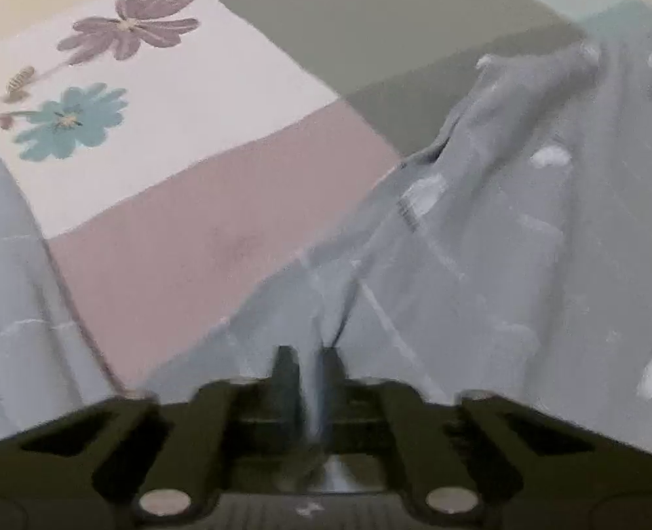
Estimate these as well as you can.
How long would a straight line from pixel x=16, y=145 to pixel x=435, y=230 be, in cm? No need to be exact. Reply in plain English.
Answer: The distance from pixel x=16, y=145 to pixel x=435, y=230 is 23 cm.
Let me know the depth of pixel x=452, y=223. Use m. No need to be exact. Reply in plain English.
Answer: The camera sees pixel x=452, y=223 at a depth of 0.21 m.
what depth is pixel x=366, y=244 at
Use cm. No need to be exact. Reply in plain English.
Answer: In this image, the depth of pixel x=366, y=244 is roughly 20 cm.
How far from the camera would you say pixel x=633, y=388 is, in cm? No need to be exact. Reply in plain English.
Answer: From the viewpoint of this photo, pixel x=633, y=388 is 17 cm away.
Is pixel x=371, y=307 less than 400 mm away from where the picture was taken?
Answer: yep
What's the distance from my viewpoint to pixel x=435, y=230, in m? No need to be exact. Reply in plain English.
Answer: The z-distance from the camera to pixel x=435, y=230 is 0.20 m.
